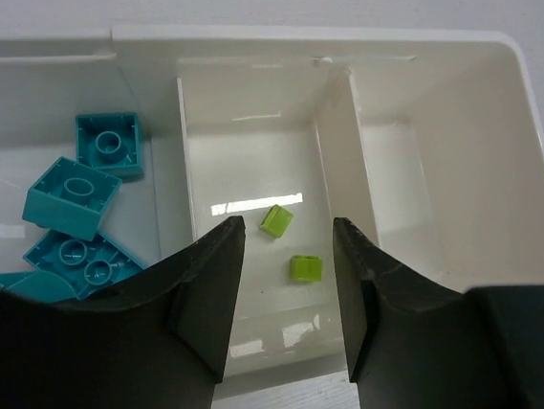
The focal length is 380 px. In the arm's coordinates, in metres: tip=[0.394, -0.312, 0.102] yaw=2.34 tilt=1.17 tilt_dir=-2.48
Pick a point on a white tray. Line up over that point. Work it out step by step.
White tray: at (535, 150)
Going straight down, the gripper lands at: (264, 246)
Gap right in the picture ≈ 0.126 m
Gap up in the picture ≈ 0.042 m
Picture right, in the arm's axes = (cos(yaw), sin(yaw)) = (cos(2.34), sin(2.34)) = (-0.696, 0.718)
Picture up, in the arm's axes = (-sin(yaw), cos(yaw)) = (-0.718, -0.696)
Move = gap right * picture right + gap up * picture up = 0.126 * (-0.696, 0.718) + 0.042 * (-0.718, -0.696) = (-0.118, 0.061) m
Goal = tip + move = (0.394, -0.312) + (-0.118, 0.061) = (0.276, -0.251) m
Distance to move = sqrt((-0.118)^2 + 0.061^2) = 0.133 m
Lined up already (within 0.02 m)? 0.133 >= 0.02, so no
